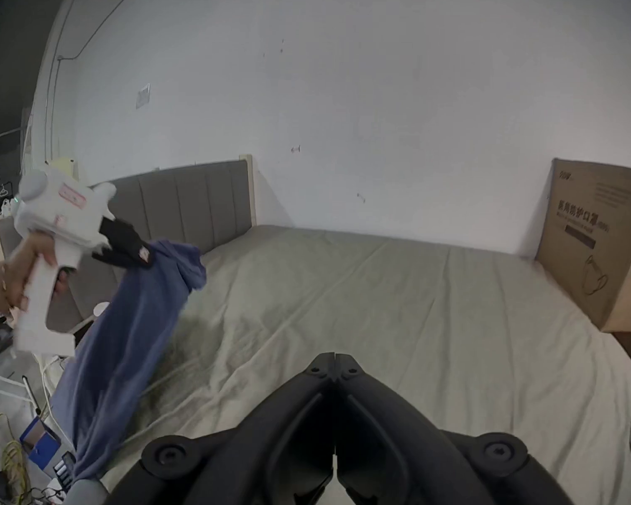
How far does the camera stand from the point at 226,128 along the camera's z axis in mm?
1200

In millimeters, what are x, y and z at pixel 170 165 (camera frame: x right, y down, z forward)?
(-1049, -619, 1446)

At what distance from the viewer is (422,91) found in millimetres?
804

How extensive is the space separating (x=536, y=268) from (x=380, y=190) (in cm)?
80.2

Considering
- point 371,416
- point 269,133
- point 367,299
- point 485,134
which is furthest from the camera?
point 269,133

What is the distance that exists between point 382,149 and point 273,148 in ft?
1.819

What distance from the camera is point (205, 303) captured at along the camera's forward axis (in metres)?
0.582

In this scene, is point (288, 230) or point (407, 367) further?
point (288, 230)

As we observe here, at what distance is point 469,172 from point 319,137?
0.710 m

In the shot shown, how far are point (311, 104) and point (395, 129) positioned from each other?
0.413m

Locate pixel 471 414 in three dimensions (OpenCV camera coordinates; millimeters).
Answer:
(241, 256, 262)

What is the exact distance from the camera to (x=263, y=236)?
1108 millimetres

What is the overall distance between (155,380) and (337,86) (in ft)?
4.016

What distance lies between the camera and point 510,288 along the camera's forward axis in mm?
603

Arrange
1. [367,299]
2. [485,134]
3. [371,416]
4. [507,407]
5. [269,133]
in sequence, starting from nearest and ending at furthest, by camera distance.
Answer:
[371,416]
[507,407]
[367,299]
[485,134]
[269,133]

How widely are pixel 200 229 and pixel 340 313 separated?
0.696 m

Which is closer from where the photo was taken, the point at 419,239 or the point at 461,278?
the point at 461,278

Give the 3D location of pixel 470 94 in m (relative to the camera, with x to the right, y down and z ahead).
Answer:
(0.646, -0.684, 0.725)

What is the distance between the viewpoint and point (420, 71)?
0.768 m

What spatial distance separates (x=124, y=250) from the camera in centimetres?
25.9

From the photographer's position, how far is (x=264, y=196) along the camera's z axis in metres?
1.271

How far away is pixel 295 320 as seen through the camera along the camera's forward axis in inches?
20.56
